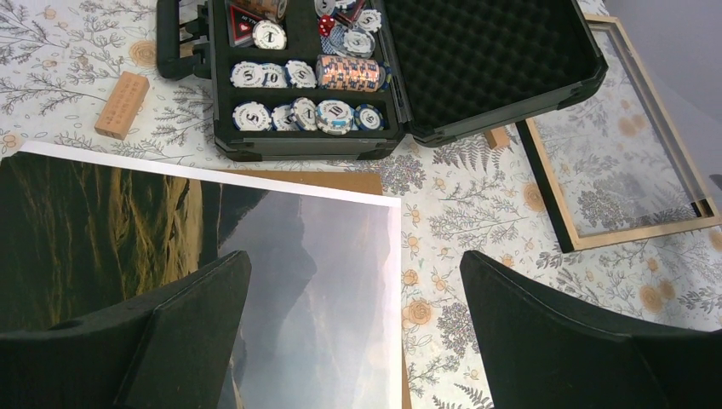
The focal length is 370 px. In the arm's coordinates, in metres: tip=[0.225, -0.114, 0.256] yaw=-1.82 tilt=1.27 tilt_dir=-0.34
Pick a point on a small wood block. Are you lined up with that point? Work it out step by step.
Small wood block: at (128, 93)
Spot straight below the gripper: (288, 313)
Offset right in the picture ≈ -0.187 m
Offset up in the picture ≈ 0.217 m
Picture right, in the arm's axes = (cos(yaw), sin(yaw)) = (cos(-1.82), sin(-1.82)) = (-0.247, -0.969)
Picture up, in the arm's axes = (-sin(yaw), cos(yaw)) = (0.969, -0.247)
Move = offset right × picture right + offset up × picture up = -0.187 × (-0.247, -0.969) + 0.217 × (0.969, -0.247) = (0.256, 0.128) m
Target = tip + move = (0.225, -0.114) + (0.256, 0.128) = (0.481, 0.014) m
Distance to move = √(0.256² + 0.128²) = 0.286 m
Lined up (within 0.02 m)? 0.286 ≥ 0.02, so no
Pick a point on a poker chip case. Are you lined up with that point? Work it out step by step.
Poker chip case: at (497, 61)
Spot straight below the gripper: (288, 313)
Offset right in the picture ≈ 0.202 m
Offset up in the picture ≈ 0.276 m
Picture right, in the arm's axes = (cos(yaw), sin(yaw)) = (cos(-1.82), sin(-1.82)) = (-0.247, -0.969)
Picture up, in the arm's axes = (-sin(yaw), cos(yaw)) = (0.969, -0.247)
Move = offset right × picture right + offset up × picture up = 0.202 × (-0.247, -0.969) + 0.276 × (0.969, -0.247) = (0.218, -0.264) m
Target = tip + move = (0.225, -0.114) + (0.218, -0.264) = (0.443, -0.378) m
Distance to move = √(0.218² + (-0.264)²) = 0.342 m
Lined up (within 0.02 m)? 0.342 ≥ 0.02, so no
